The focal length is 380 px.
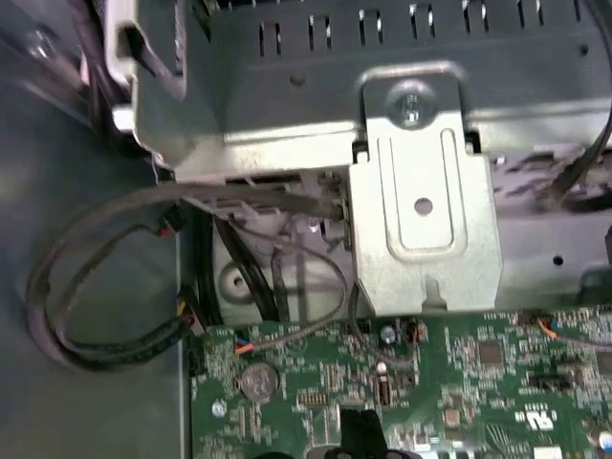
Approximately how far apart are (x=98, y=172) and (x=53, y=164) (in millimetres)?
22

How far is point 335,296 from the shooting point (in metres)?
0.22

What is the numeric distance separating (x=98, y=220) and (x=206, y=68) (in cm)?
6.1

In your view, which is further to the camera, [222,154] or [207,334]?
[207,334]

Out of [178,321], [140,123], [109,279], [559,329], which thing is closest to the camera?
[140,123]

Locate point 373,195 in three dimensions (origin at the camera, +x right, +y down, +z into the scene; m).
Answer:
(0.023, -0.013, 0.128)

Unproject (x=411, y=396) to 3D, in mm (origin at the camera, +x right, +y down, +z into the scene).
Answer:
(55, 85, 198)

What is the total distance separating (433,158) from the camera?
128 millimetres

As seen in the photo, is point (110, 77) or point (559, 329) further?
point (559, 329)

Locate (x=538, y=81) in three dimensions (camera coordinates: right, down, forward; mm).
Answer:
(79, -52, 127)

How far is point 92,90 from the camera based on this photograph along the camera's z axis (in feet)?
0.41

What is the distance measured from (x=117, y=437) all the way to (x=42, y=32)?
0.14 metres

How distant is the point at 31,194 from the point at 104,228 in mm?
29

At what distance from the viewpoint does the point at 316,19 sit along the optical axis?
14.1cm

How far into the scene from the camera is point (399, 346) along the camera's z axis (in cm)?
20.1

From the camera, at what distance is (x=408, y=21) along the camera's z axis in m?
0.14

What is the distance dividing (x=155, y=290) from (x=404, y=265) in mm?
119

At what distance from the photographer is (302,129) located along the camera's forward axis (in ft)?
0.45

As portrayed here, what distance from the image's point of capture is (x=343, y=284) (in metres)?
0.21

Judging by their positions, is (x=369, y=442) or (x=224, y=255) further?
(x=224, y=255)

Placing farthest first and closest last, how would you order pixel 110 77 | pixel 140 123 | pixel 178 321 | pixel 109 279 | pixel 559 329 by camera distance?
pixel 559 329
pixel 178 321
pixel 109 279
pixel 110 77
pixel 140 123

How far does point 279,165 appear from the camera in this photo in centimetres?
13.6

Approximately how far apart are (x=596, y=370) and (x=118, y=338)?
0.23 meters
